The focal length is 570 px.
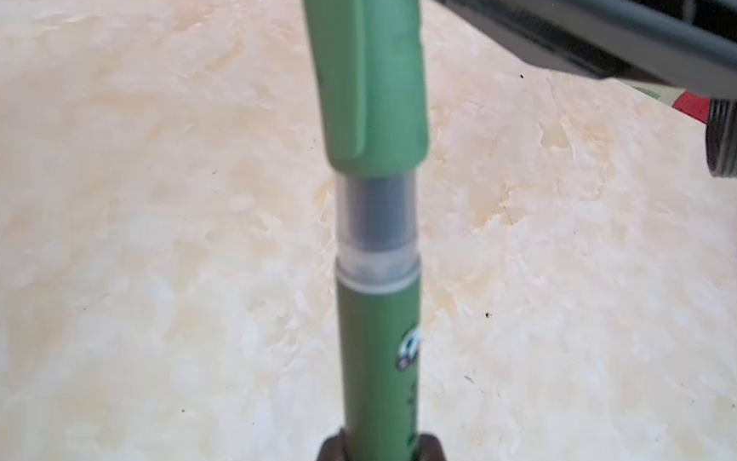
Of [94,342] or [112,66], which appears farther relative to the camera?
[112,66]

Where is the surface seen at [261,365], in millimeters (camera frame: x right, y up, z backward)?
(-59, -67, -334)

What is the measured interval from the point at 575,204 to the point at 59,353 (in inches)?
14.58

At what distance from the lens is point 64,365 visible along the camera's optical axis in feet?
1.024

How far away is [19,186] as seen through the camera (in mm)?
364

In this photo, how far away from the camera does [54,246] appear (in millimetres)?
347

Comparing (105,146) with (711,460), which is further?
(105,146)

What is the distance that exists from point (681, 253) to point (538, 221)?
12.1 cm

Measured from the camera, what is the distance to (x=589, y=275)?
42.4cm

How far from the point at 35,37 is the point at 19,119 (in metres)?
0.088

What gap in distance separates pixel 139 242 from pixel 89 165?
2.76 inches

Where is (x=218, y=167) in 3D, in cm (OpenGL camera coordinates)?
(-10.7, 4.4, -40.6)

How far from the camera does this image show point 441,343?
0.366 m

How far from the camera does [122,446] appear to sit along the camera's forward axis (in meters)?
0.298

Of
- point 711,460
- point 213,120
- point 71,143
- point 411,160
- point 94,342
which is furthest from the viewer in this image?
point 213,120

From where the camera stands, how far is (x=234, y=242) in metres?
0.375

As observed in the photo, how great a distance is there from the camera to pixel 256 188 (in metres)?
0.403
